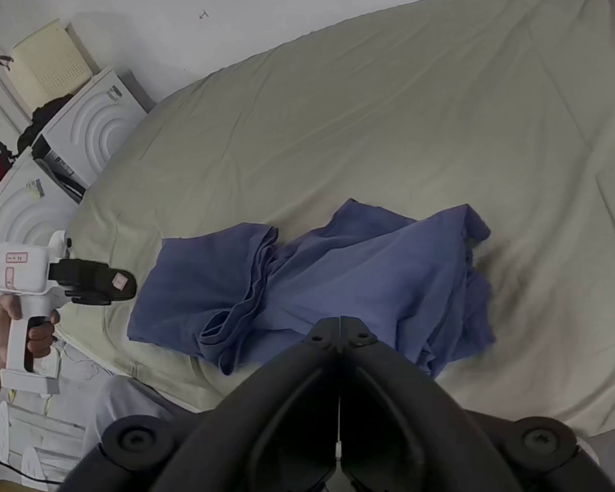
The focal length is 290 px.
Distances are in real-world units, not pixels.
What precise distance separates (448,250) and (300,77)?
61.0 centimetres

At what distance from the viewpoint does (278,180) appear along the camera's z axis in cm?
43.4

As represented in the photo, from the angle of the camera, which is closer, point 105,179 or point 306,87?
point 306,87

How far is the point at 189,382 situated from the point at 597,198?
0.519 m

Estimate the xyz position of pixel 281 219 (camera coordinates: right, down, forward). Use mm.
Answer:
(-35, -35, 389)

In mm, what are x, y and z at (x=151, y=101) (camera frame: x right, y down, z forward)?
(-969, -820, 1472)

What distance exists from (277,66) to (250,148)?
0.426 meters

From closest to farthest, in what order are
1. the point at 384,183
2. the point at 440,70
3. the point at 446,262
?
the point at 446,262
the point at 384,183
the point at 440,70

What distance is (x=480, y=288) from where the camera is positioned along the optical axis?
0.219 metres

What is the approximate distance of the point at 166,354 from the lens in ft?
1.220

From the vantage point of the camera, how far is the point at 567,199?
21.6 centimetres

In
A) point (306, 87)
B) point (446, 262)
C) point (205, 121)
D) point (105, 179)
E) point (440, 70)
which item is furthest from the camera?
point (105, 179)

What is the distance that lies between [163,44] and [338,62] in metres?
1.138

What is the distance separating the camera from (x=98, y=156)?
1147mm

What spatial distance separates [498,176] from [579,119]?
6.29 inches

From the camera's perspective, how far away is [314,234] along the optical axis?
340 mm

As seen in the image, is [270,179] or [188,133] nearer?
[270,179]

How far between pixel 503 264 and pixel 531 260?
1.08 inches

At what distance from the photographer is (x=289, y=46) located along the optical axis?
87.5cm

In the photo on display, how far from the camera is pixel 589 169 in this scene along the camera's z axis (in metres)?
0.211

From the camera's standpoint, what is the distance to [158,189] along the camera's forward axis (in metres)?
0.629

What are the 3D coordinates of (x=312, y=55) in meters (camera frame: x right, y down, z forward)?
(0.003, -0.532, 0.705)

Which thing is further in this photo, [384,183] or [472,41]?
[472,41]
